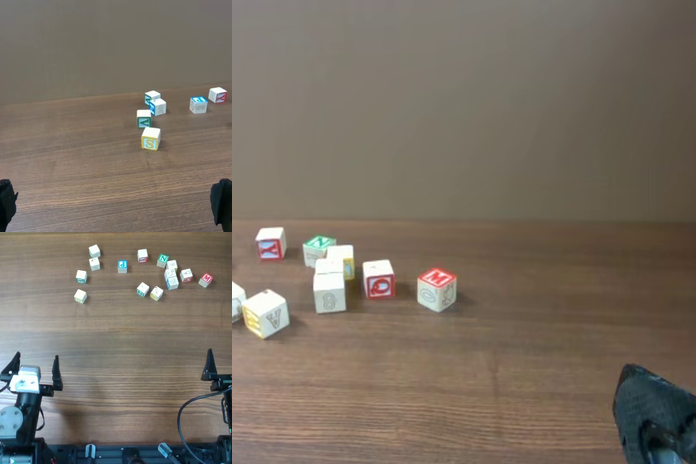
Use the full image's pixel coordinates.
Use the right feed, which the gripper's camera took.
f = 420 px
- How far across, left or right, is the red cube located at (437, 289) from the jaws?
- Right: 2.2 cm
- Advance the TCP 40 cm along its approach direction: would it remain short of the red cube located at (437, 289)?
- No
